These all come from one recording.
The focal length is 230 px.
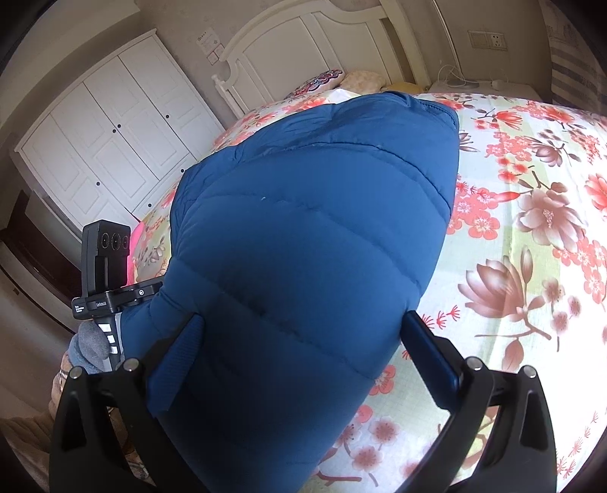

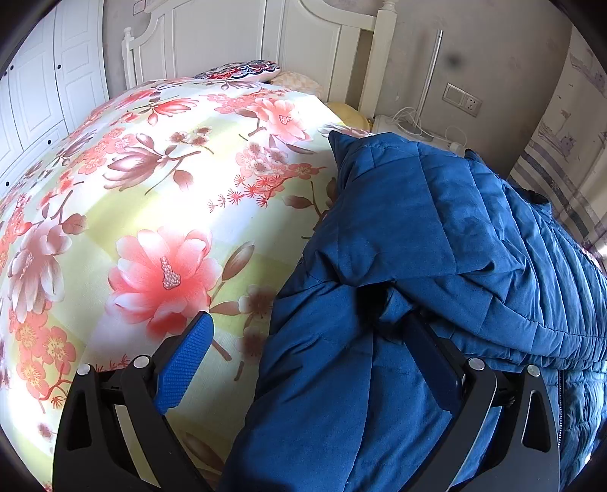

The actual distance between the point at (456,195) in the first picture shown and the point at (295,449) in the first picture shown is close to 9.0 in.
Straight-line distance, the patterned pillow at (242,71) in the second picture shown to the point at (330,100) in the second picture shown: 15.8 in.
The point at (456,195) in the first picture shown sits 7.1 in from the camera.
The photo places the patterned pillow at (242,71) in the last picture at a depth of 21.0 in.
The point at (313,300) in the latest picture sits 3.9 in from the camera.
